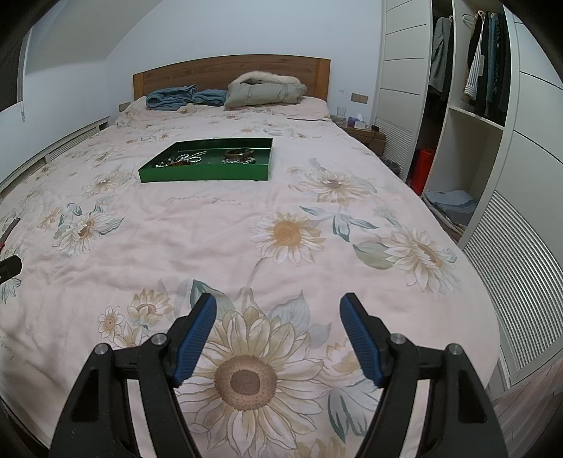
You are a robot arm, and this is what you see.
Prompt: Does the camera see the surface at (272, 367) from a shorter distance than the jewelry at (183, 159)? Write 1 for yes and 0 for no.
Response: 1

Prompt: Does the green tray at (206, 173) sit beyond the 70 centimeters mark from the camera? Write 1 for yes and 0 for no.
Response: 0

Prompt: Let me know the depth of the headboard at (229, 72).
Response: Looks like 140.8 centimeters.

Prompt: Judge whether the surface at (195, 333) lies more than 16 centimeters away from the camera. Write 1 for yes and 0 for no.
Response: 0

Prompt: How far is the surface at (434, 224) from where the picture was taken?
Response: 34.0 centimeters from the camera.

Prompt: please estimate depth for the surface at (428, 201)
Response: It's 110.3 centimeters away.

